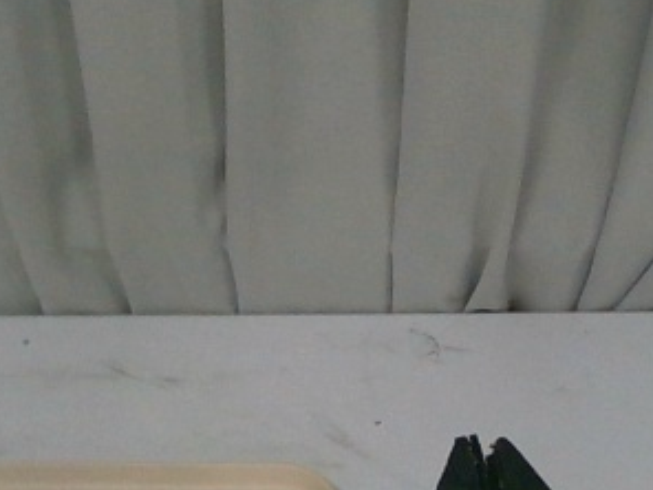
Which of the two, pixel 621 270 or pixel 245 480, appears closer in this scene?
pixel 245 480

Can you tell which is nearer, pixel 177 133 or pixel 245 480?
pixel 245 480

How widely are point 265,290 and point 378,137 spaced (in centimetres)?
13.5

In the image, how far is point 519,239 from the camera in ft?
1.725

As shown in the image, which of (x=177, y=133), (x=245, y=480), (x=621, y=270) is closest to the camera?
(x=245, y=480)

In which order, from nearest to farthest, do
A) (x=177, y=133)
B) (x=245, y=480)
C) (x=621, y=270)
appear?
(x=245, y=480) < (x=177, y=133) < (x=621, y=270)

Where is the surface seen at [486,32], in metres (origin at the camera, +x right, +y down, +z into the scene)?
(0.081, -0.107, 0.440)

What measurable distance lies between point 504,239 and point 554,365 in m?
0.083

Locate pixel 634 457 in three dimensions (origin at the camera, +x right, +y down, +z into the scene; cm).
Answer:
(16.3, 11.3, 45.5)

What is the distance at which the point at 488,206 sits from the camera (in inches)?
19.92

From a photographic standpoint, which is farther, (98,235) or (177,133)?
(98,235)

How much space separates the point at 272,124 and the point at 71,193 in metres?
0.133

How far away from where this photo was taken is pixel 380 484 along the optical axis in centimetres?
44.9

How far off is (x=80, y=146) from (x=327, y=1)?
16.9cm

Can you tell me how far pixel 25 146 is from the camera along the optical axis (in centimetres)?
50.1

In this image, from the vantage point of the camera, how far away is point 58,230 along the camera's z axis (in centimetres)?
54.4

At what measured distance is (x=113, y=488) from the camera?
0.455 m

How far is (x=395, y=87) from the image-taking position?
47.4cm

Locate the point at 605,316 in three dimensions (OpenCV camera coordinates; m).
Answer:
(0.183, 0.047, 0.565)

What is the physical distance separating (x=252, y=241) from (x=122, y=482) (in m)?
0.160

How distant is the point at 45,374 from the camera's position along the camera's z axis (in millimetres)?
544

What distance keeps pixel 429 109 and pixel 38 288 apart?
0.280 metres

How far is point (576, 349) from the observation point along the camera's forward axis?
0.537 metres
